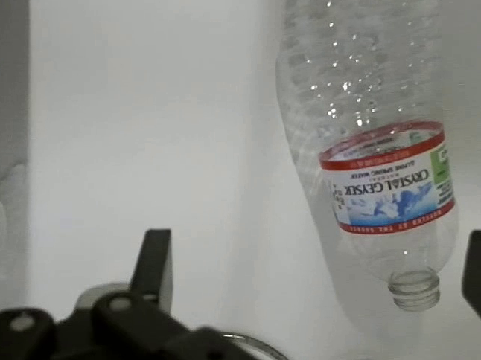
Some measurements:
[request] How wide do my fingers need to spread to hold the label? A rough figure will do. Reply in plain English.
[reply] That'd be about 6 cm.
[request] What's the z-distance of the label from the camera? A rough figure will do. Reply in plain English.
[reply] The depth is 26 cm.
